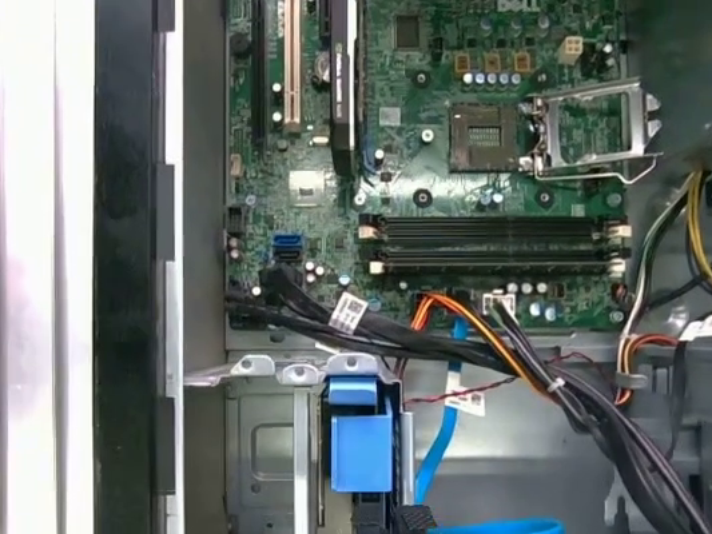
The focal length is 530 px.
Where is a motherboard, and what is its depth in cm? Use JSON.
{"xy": [466, 160], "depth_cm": 32.5}
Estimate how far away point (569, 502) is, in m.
0.339
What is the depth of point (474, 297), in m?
0.313
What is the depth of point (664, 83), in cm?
29.5
